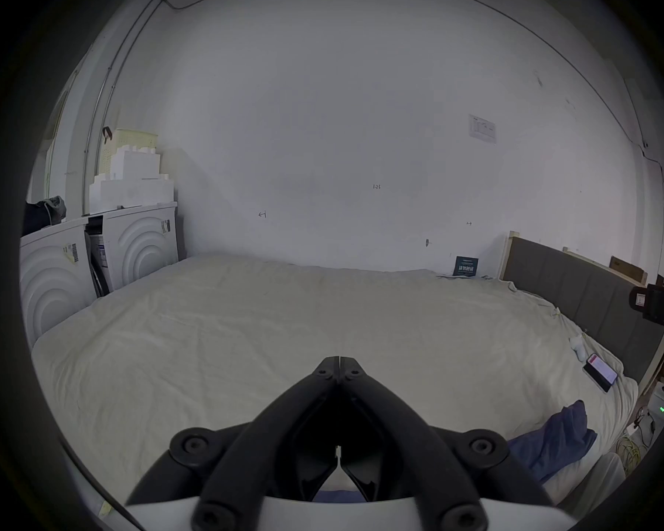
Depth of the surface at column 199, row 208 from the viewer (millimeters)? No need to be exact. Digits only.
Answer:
1200
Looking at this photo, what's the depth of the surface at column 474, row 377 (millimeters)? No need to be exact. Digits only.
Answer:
384
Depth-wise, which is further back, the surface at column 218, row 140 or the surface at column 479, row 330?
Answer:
surface at column 218, row 140
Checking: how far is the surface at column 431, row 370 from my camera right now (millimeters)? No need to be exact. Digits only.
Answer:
421
